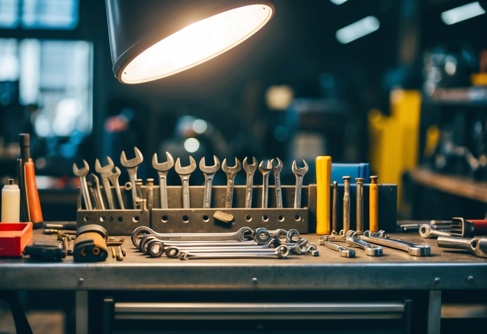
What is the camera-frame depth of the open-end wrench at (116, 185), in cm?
161.4
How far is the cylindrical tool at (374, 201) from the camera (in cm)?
162.6
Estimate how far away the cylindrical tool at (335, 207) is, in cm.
160.7
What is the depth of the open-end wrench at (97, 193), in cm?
162.1
